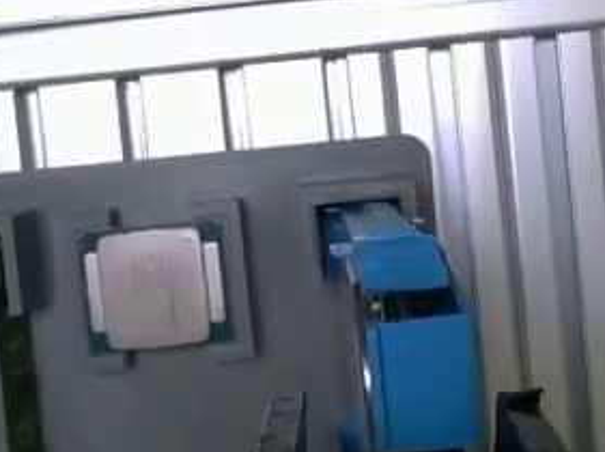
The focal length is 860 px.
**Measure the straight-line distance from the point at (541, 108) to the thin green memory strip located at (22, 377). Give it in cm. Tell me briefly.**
Somewhere around 21.6 cm.

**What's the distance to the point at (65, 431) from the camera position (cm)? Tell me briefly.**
Its depth is about 32.5 cm.

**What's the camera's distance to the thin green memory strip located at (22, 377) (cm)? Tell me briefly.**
I'd say 31.6 cm.

